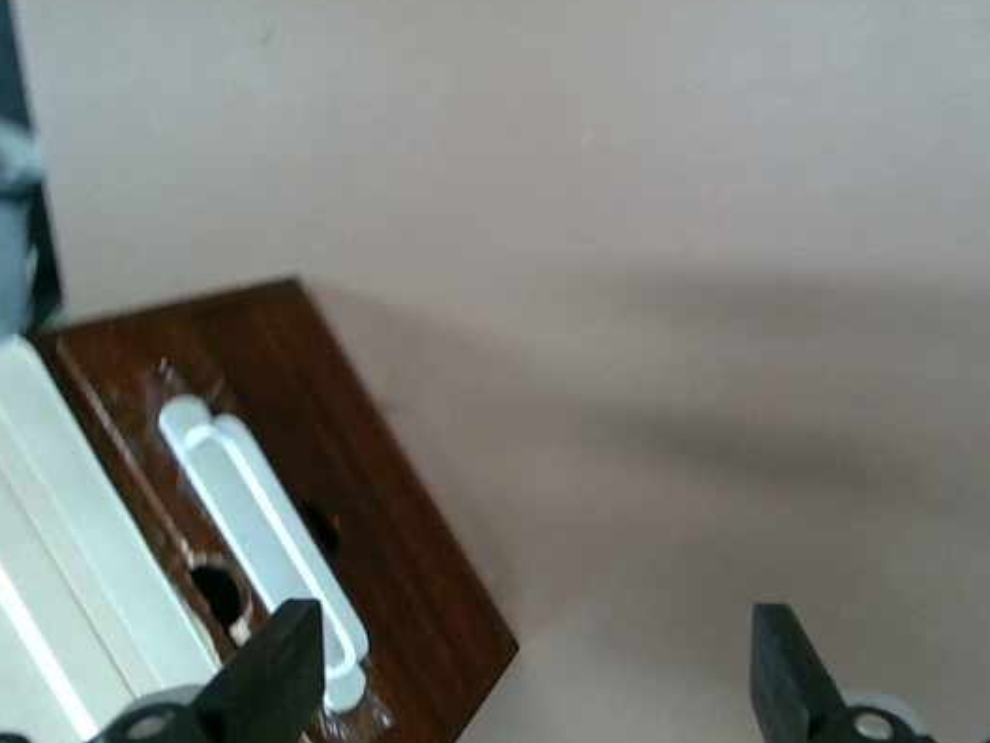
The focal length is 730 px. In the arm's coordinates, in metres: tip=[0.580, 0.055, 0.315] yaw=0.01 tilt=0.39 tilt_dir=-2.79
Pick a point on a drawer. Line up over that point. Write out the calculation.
Drawer: pixel (387, 515)
Where the gripper would land: (750, 286)
Error right in the image ≈ -0.244 m
Error up in the image ≈ -0.174 m
Image right, in the arm's axes = (cos(yaw), sin(yaw)) = (cos(0.01), sin(0.01)) = (1.000, 0.010)
Image up, in the arm's axes = (-sin(yaw), cos(yaw)) = (-0.010, 1.000)
Move = error right * image right + error up * image up = -0.244 * (1.000, 0.010) + (-0.174) * (-0.010, 1.000) = (-0.242, -0.176) m
Goal = tip + move = (0.580, 0.055) + (-0.242, -0.176) = (0.338, -0.121) m
Distance to move = sqrt((-0.242)^2 + (-0.176)^2) = 0.299 m
Already lined up (within 0.02 m)? 0.299 >= 0.02, so no
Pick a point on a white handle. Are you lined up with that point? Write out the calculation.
White handle: pixel (265, 531)
Where the gripper would land: (750, 286)
Error right in the image ≈ -0.249 m
Error up in the image ≈ -0.129 m
Image right, in the arm's axes = (cos(yaw), sin(yaw)) = (cos(0.01), sin(0.01)) = (1.000, 0.010)
Image up, in the arm's axes = (-sin(yaw), cos(yaw)) = (-0.010, 1.000)
Move = error right * image right + error up * image up = -0.249 * (1.000, 0.010) + (-0.129) * (-0.010, 1.000) = (-0.248, -0.131) m
Goal = tip + move = (0.580, 0.055) + (-0.248, -0.131) = (0.332, -0.076) m
Distance to move = sqrt((-0.248)^2 + (-0.131)^2) = 0.280 m
Lined up (within 0.02 m)? 0.280 >= 0.02, so no
